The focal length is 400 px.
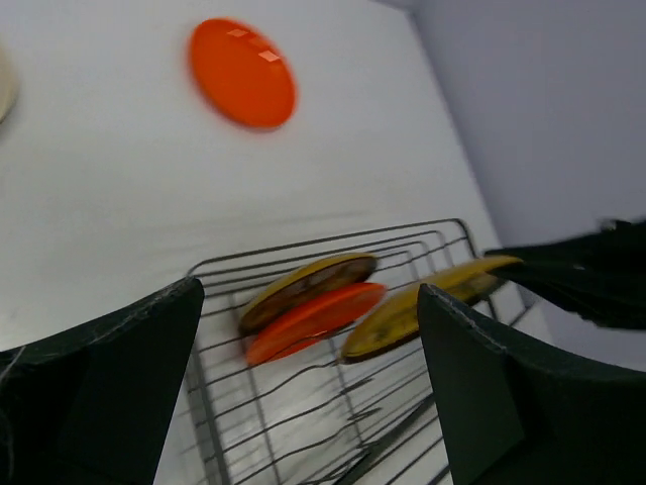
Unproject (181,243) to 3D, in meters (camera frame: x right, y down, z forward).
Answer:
(-0.144, -0.003, 0.401)

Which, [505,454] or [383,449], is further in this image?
[383,449]

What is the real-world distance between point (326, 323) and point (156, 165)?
0.24m

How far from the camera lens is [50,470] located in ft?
0.24

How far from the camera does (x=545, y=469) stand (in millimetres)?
68

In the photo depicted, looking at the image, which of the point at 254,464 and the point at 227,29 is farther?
the point at 227,29

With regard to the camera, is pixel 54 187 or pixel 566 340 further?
pixel 566 340

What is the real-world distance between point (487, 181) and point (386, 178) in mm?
329

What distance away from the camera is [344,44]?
2.298 feet

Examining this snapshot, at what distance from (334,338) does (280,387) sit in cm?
9.6

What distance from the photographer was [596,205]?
737 millimetres

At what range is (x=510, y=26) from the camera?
0.77 metres

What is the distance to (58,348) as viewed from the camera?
0.08 m

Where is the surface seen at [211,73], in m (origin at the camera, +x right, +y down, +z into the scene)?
(-0.137, -0.211, 0.482)

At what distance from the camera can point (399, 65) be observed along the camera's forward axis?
80.7cm

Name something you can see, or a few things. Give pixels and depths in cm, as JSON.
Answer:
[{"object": "orange plate", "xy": [313, 321], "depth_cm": 35.1}, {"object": "rack", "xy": [333, 404], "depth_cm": 45.9}]

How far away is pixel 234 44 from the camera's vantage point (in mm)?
517

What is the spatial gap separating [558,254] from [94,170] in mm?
392
